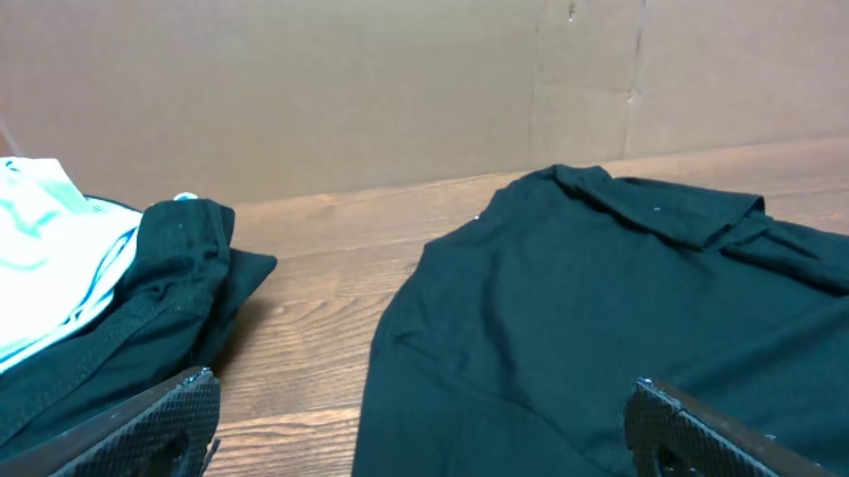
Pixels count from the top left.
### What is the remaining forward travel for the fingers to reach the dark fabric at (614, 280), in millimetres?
Approximately 250 millimetres

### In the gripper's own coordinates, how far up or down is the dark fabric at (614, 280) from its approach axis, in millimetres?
Down by 124 millimetres

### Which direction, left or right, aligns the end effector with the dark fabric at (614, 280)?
Right

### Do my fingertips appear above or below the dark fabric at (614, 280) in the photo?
Below

